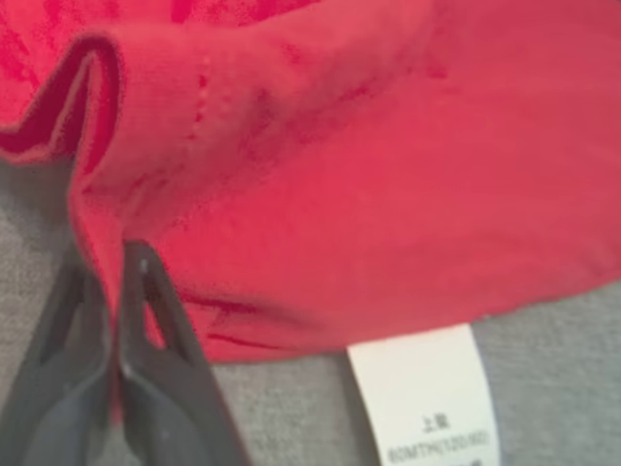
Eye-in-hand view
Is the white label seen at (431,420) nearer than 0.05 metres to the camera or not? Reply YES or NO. NO
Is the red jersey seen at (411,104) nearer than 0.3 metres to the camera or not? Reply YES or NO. YES
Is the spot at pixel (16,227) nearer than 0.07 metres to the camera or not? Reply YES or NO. NO
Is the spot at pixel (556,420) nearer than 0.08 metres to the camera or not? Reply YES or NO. NO
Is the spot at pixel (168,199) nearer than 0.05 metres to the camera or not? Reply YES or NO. NO
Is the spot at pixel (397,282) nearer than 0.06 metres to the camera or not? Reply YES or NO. NO
